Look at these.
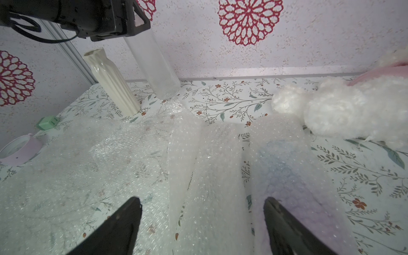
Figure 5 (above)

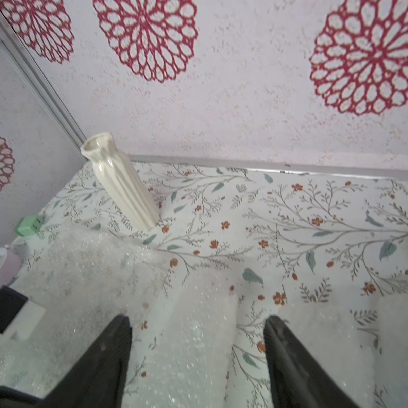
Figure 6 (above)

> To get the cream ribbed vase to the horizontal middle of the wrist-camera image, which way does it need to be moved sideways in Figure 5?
right
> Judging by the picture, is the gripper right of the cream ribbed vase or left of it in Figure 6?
right
